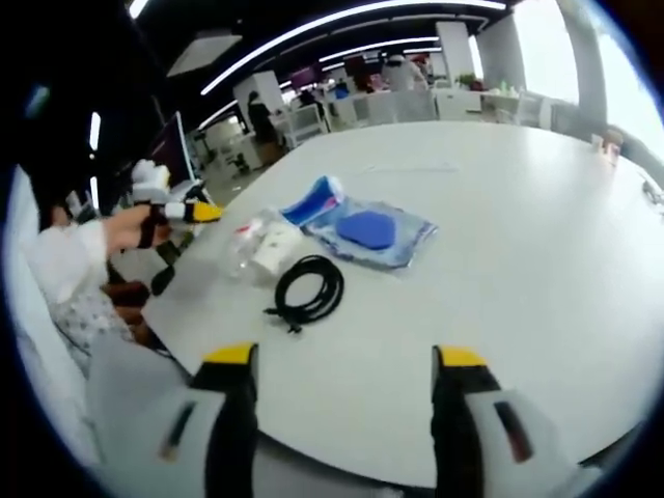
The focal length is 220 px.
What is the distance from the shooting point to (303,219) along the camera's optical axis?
40.9 cm

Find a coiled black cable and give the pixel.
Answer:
(310,289)

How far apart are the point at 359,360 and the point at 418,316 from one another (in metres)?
0.082

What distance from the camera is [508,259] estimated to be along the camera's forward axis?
235 millimetres

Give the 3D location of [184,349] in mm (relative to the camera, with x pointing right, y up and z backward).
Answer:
(-275, -169, -276)

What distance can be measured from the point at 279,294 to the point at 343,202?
0.211 m

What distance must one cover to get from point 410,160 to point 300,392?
1.906 ft

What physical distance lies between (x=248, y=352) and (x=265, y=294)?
24.4cm

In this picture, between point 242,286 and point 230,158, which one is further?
point 230,158

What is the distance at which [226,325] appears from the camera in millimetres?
295

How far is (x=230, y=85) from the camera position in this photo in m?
3.872

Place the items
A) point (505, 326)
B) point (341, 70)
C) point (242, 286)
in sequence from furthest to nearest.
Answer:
1. point (341, 70)
2. point (242, 286)
3. point (505, 326)

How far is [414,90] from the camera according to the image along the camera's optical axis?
0.998 meters

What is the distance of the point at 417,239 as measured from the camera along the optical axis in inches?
11.44

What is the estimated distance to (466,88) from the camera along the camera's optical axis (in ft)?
6.994

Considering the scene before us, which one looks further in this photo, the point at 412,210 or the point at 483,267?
the point at 412,210

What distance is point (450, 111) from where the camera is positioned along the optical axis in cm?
219.1

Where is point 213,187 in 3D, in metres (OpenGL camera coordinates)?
(-3.043, 1.535, -4.319)
